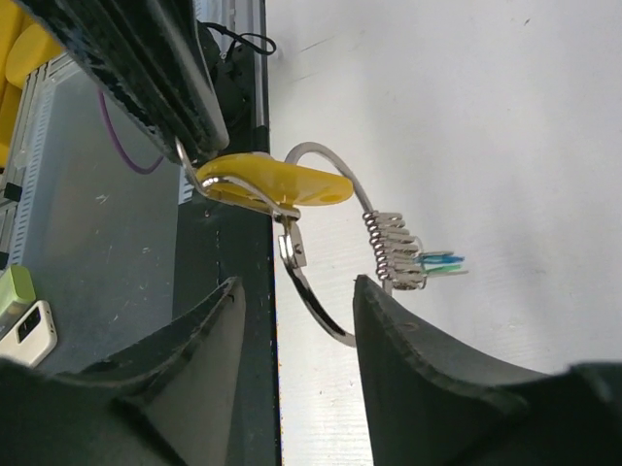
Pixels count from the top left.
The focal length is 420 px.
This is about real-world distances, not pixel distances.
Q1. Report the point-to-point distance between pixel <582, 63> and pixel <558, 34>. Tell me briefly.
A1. The Euclidean distance from pixel <582, 63> to pixel <558, 34> measures 1.5 inches.

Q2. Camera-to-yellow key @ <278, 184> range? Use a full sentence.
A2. From the viewpoint of this photo, the yellow key @ <278, 184> is 4.6 inches away.

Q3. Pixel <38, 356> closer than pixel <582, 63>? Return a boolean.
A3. False

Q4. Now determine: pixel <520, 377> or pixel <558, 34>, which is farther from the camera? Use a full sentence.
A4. Between pixel <520, 377> and pixel <558, 34>, the greater distance from the camera belongs to pixel <558, 34>.

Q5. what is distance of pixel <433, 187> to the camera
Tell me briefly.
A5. The picture puts pixel <433, 187> at a depth of 14.6 inches.

